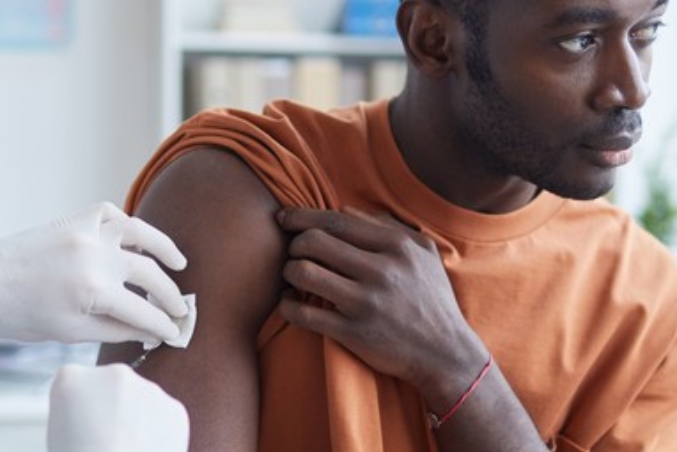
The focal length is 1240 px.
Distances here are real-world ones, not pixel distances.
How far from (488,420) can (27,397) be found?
1315 millimetres

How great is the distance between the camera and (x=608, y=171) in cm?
125

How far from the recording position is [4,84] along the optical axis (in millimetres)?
3876

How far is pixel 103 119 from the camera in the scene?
3.94 meters

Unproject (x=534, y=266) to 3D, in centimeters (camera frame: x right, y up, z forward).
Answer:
(21, -4, 130)

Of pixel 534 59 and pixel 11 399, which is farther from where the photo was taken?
pixel 11 399

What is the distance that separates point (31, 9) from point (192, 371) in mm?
2950

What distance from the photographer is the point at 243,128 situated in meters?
1.26

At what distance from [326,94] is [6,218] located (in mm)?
1091

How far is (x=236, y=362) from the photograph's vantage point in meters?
1.17

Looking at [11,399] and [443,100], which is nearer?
[443,100]

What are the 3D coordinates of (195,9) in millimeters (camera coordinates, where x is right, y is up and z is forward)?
(-453, 686, 3966)

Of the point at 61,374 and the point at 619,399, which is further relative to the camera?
the point at 619,399

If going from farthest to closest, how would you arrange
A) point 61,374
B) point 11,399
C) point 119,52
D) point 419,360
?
1. point 119,52
2. point 11,399
3. point 419,360
4. point 61,374

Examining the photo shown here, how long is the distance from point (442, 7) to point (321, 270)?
13.0 inches

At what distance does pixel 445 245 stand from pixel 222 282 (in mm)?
250

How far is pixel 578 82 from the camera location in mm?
1223

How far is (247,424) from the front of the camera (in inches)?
45.7

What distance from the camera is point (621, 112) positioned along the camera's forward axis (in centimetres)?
123

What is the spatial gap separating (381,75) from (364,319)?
2.67 metres

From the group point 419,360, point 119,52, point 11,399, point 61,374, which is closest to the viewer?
point 61,374

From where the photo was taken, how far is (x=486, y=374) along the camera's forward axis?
3.81ft

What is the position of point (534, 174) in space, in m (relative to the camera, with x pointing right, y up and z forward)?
(0.20, 0.05, 1.25)
